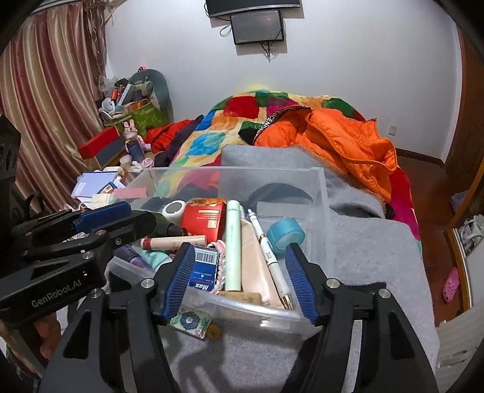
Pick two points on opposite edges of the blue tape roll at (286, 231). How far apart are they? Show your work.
Real size ~ 3.5 cm
Edge pixels: (270, 243), (300, 226)
Size in the image = sqrt((300 - 270)**2 + (243 - 226)**2) = 34 px
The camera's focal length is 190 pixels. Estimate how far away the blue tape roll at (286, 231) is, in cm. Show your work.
Distance = focal length * real size / size in the image = 190 * 3.5 / 34 = 19.6 cm
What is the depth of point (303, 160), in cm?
36.1
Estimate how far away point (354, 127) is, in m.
0.39
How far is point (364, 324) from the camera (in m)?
0.06
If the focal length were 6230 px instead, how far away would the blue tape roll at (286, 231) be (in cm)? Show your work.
Distance = focal length * real size / size in the image = 6230 * 3.5 / 34 = 641.3 cm
